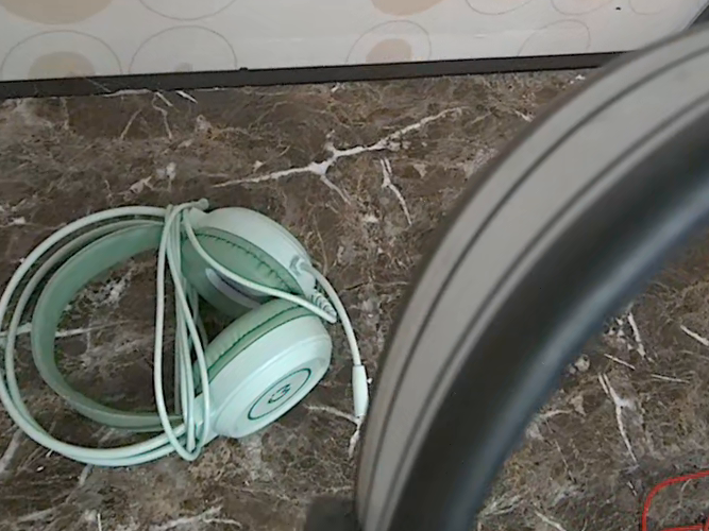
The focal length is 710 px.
Question: what depth is the spot at pixel <613, 481> at
No need to be exact.
Answer: Around 62 cm.

Question: what depth is the spot at pixel <352, 283> at
No need to be exact.
Answer: Around 63 cm.

Question: what depth is the spot at pixel <704, 7> at
No need to be exact.
Answer: Around 85 cm.

Question: what depth is the spot at pixel <48, 225> at
No need to be exact.
Answer: Around 58 cm.

Question: what depth is the spot at pixel <124, 494> at
No need to be exact.
Answer: Around 52 cm.

Question: what depth is the spot at pixel <319, 206> at
No need to be exact.
Answer: Around 65 cm.

Question: What's the range from the camera to the spot at pixel <165, 103>? No need to be exact.
Answer: It's 65 cm away.

Question: Find the real distance, not the image one, between the spot at pixel <124, 494> and the spot at pixel <613, 481>. No need to be exact.
Answer: Somewhere around 38 cm.

